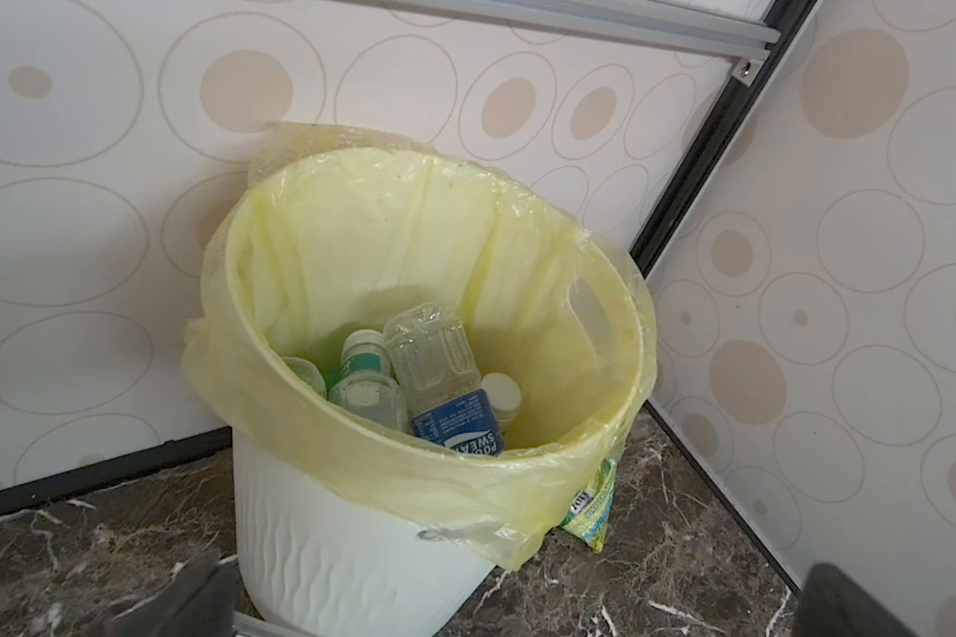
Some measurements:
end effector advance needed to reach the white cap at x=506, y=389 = 0.328 m
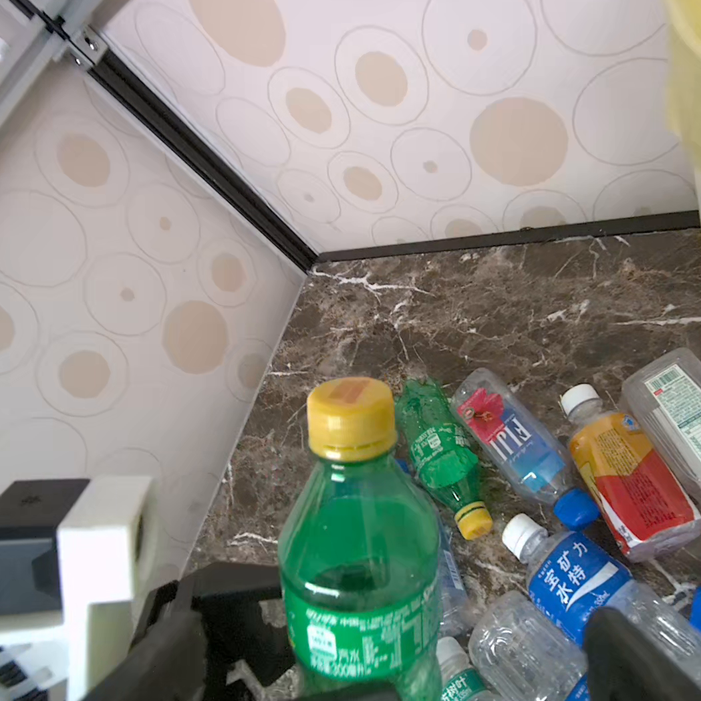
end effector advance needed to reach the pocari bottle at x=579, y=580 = 0.157 m
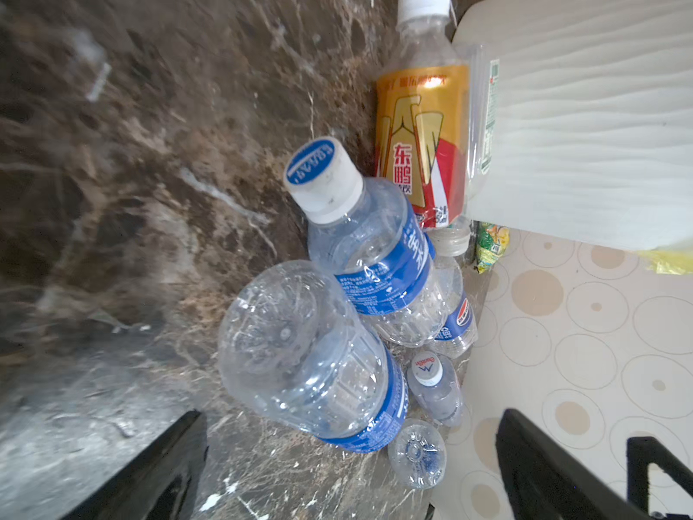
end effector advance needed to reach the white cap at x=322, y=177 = 0.057 m
